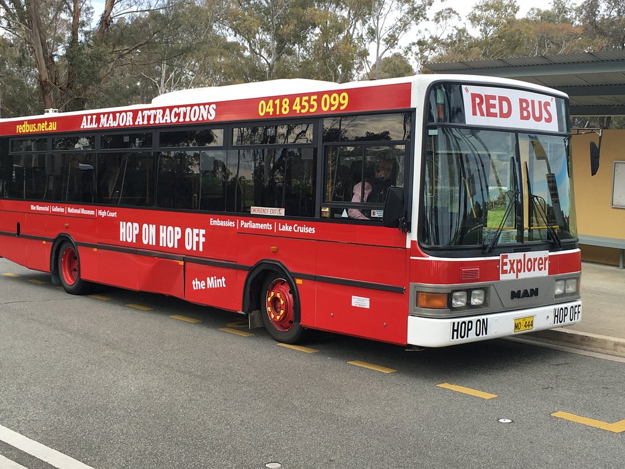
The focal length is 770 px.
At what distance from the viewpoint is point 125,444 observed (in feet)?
17.7

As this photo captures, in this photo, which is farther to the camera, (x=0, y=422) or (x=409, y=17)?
(x=409, y=17)

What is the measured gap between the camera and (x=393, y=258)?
733 centimetres

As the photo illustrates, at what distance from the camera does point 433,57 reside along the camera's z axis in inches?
1949

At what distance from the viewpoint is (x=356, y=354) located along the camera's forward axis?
27.5ft

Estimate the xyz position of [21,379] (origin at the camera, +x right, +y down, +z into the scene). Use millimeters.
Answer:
(-2681, 1333, 7106)

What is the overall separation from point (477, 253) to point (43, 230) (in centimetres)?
840

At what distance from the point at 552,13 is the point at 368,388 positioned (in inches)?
2180

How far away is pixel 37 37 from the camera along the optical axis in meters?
27.8

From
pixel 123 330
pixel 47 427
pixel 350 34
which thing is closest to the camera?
pixel 47 427

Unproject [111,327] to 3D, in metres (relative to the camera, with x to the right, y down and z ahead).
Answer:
(-2.54, 1.17, 9.68)

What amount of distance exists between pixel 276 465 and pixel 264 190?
14.3 feet

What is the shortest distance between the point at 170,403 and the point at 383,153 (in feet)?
10.1

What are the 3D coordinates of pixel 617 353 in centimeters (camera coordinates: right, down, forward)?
(337, 132, 844)

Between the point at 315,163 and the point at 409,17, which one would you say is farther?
the point at 409,17

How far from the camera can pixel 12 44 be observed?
33.2 meters

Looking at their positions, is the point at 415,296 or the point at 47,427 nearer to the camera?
the point at 47,427

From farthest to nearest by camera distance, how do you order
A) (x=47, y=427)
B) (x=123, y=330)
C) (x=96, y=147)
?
(x=96, y=147) > (x=123, y=330) > (x=47, y=427)

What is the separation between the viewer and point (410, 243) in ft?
23.4

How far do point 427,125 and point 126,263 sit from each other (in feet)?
18.9

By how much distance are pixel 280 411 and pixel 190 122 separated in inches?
195

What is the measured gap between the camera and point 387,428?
5741 millimetres

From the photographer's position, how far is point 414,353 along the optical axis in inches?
333
